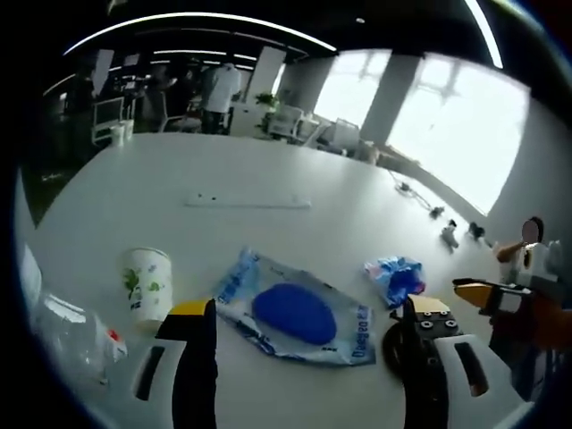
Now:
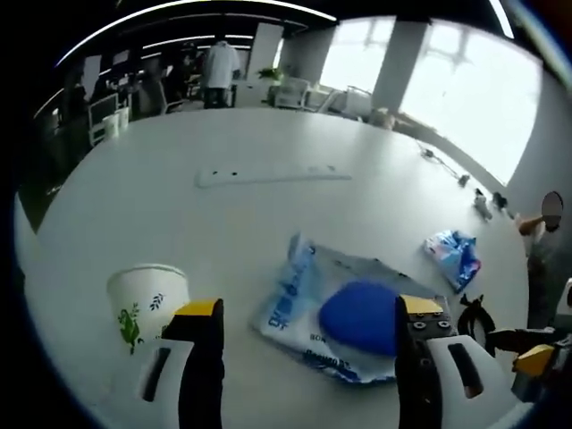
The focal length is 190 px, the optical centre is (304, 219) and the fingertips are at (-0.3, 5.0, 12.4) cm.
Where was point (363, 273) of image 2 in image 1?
[292, 279]
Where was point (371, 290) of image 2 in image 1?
[297, 291]
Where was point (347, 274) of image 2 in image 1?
[279, 278]
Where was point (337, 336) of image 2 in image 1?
[263, 317]
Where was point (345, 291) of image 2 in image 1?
[276, 289]
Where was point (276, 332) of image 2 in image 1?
[221, 305]
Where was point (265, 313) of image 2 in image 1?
[216, 292]
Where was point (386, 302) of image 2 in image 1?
[308, 302]
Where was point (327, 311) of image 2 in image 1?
[259, 300]
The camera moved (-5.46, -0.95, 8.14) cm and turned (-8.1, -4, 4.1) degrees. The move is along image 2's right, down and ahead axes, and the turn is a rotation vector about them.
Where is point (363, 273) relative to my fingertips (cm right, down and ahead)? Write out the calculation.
In image 1: (292, 279)
Lens distortion: too large to triangulate
Estimated depth ≈ 18.9 cm
Right of the camera ≈ 6.3 cm
Down from the camera ≈ 5.7 cm
From the fingertips = (right, down, depth) − fingertips = (6.3, 5.7, 18.9) − (-0.3, 5.0, 12.4) = (6.6, 0.7, 6.5) cm
Is that point where the fingertips would close? no
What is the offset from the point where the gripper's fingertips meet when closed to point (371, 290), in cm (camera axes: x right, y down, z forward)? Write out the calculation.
In image 1: (297, 291)
Lens distortion: too large to triangulate
Estimated depth ≈ 17.4 cm
Right of the camera ≈ 6.8 cm
Down from the camera ≈ 7.1 cm
From the fingertips = (right, down, depth) − fingertips = (6.8, 7.1, 17.4) − (-0.3, 5.0, 12.4) = (7.1, 2.1, 5.0) cm
Is that point where the fingertips would close? no
